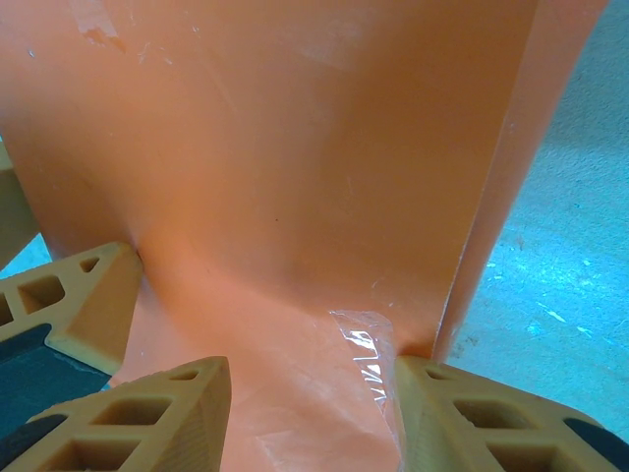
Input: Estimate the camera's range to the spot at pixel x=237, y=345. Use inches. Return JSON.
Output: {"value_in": 4.8}
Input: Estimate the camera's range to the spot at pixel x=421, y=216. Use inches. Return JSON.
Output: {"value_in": 3.0}
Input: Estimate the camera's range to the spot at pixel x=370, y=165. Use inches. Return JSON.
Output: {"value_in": 3.0}
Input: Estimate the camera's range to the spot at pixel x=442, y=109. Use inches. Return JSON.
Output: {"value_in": 2.6}
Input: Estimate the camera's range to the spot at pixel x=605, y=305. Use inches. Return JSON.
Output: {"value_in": 5.1}
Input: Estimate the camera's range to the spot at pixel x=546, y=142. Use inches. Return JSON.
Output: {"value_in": 4.6}
